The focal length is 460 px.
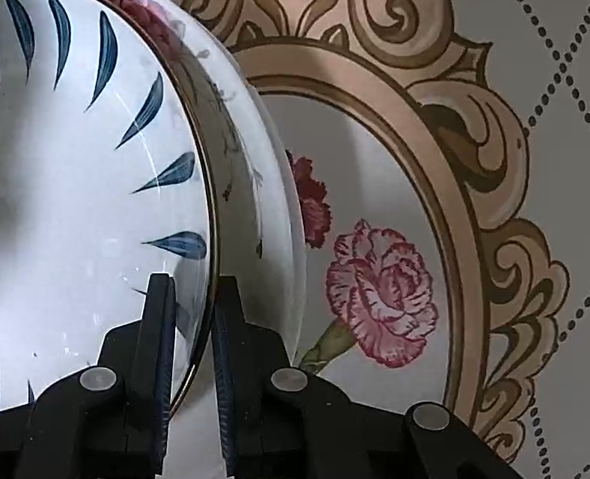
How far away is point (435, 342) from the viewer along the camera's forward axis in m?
0.146

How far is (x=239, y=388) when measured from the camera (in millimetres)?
82

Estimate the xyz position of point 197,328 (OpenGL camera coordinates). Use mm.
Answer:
(-25, -24, -120)

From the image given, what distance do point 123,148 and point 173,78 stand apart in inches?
1.33

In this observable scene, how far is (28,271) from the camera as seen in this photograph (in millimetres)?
152

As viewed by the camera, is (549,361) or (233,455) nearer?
(233,455)

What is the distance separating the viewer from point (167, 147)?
126 mm

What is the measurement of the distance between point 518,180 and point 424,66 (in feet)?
0.158

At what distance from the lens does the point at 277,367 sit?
0.089 m

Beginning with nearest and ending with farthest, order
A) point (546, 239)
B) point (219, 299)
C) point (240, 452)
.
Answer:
point (240, 452) → point (219, 299) → point (546, 239)

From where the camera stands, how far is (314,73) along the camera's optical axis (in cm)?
14.6

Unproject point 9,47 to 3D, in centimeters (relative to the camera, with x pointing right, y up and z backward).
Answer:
(-10.0, 6.8, -13.1)

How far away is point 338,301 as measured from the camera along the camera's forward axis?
0.492 feet

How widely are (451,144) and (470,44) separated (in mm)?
34

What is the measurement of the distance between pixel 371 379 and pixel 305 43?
0.114 m

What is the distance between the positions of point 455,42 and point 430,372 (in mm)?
108

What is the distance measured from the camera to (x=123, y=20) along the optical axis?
108 millimetres

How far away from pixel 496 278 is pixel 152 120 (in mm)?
119

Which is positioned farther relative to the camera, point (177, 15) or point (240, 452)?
point (177, 15)

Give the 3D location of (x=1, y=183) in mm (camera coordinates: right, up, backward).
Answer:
(-112, 19, -150)

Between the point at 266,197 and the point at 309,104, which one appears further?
the point at 309,104

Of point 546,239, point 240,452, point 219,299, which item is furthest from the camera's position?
point 546,239

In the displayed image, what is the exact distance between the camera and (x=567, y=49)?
132 mm
